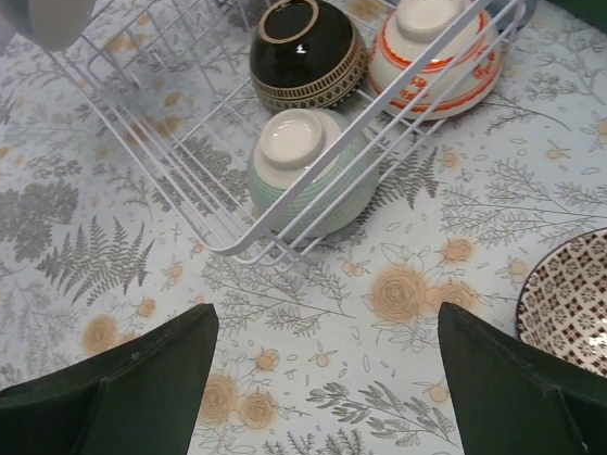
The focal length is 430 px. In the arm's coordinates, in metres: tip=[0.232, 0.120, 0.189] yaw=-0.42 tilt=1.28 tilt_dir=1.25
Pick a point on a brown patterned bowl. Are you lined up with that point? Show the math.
Brown patterned bowl: pixel (598, 302)
Going straight down, the gripper lands at: (409, 375)
Error right in the image ~ 0.123 m
Error up in the image ~ 0.035 m
Image right, in the arm's axes = (cos(yaw), sin(yaw)) = (cos(-0.42), sin(-0.42)) = (0.913, -0.408)
Image up, in the arm's axes = (-sin(yaw), cos(yaw)) = (0.408, 0.913)
Move = error right * image right + error up * image up = 0.123 * (0.913, -0.408) + 0.035 * (0.408, 0.913) = (0.127, -0.018) m
New position = tip + move = (0.232, 0.120) + (0.127, -0.018) = (0.359, 0.102) m
Length of the move = sqrt(0.127**2 + (-0.018)**2) = 0.128 m
Lined up (within 0.02 m)? 0.128 >= 0.02, so no
